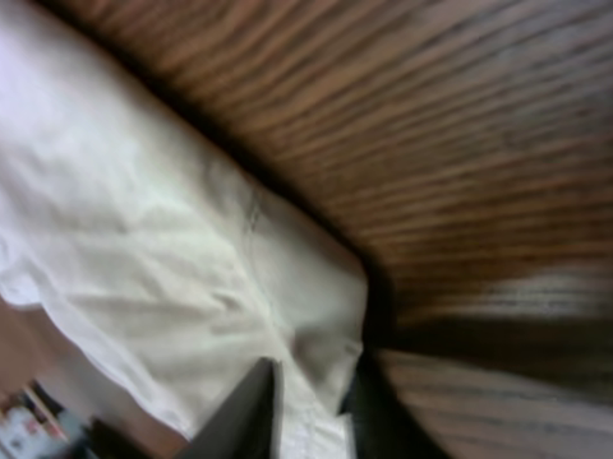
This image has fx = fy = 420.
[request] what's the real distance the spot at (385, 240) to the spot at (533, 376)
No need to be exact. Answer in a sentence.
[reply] I get 39 millimeters.
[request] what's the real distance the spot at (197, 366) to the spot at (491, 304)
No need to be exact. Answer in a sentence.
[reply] I get 93 millimeters.
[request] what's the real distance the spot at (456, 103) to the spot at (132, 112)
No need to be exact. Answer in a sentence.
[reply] I get 74 millimeters.
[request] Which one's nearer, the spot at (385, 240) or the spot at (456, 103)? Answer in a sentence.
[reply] That would be the spot at (456, 103).
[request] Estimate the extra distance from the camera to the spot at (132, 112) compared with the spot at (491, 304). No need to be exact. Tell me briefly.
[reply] Around 21 millimeters deeper.
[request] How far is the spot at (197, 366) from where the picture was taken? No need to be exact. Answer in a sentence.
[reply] Its depth is about 131 millimeters.
